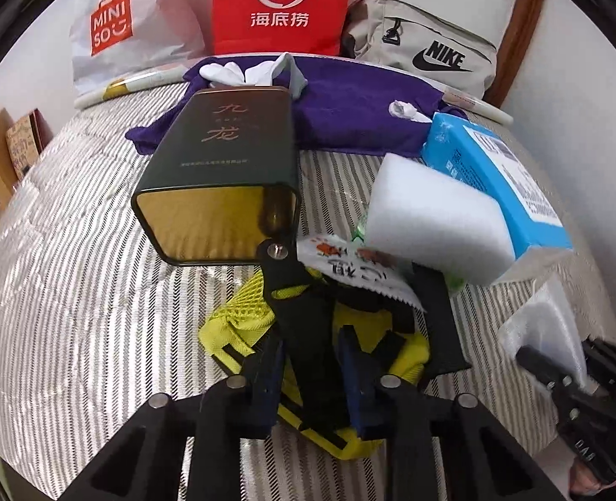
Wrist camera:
What's the z-distance of the dark green tin box seen at 224,177 from the camera? Around 101 mm.
So how far is the white sponge block seen at 434,223 from the dark green tin box seen at 224,177? Around 95 mm.
Camera distance of the white sponge block seen at 434,223? Around 107 mm.
what is distance of the blue tissue pack seen at 497,169 to the camera Around 154 mm.
Which one is more distant from the lens: point 203,413 or point 110,292? Point 110,292.
